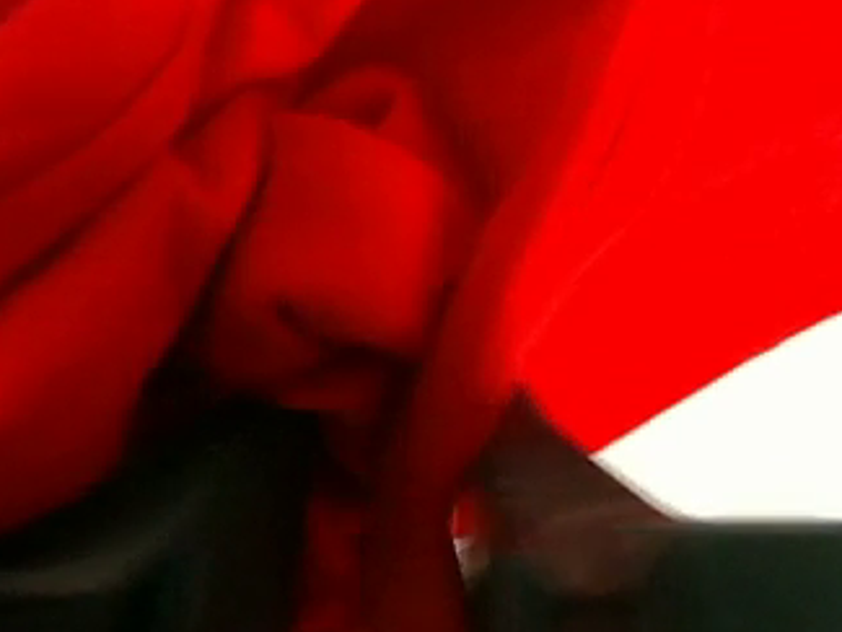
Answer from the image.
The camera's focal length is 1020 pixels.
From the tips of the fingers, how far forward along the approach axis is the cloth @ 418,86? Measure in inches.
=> approx. 0.5 in
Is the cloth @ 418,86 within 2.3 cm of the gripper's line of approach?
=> no
